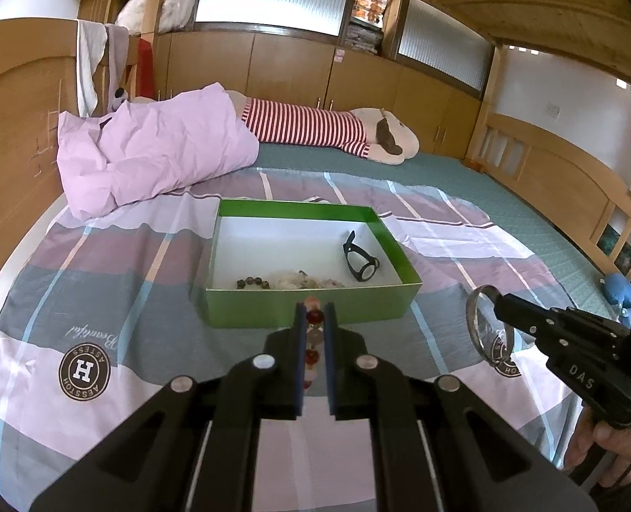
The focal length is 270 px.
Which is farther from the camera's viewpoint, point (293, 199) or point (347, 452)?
point (293, 199)

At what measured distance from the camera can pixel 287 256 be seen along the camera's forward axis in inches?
17.26

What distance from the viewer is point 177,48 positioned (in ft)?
2.532

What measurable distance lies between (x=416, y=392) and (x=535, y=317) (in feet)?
0.452

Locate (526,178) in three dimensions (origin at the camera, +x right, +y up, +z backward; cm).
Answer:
(118.1, 41.5, -108.5)

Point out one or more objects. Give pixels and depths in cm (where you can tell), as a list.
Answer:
- striped plush toy (326,129): 98.4 cm
- pink pillow (149,151): 47.3 cm
- green box (262,309): 29.7 cm
- black watch (359,259)

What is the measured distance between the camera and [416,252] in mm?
515

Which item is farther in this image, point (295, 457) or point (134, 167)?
point (134, 167)

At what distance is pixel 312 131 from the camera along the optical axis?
973 mm

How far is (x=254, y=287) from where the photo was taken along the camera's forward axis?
1.213ft

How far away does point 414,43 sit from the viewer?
1.017 metres

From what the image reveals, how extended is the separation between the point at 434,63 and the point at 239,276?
1557 mm

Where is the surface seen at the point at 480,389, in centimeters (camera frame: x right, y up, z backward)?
(23.1, -19.0, -28.5)

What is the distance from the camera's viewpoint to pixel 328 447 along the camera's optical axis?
0.714 ft

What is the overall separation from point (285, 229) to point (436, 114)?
1.364 meters

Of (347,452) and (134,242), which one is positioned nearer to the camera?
(347,452)

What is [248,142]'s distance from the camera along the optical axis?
66.3 centimetres

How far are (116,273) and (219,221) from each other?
189 mm
